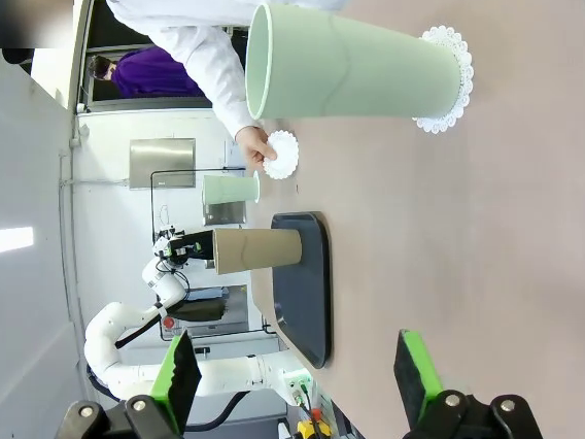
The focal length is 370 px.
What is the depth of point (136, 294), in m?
4.145
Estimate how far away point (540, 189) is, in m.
0.200
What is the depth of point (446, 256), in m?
0.300
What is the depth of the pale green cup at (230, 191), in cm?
105.1
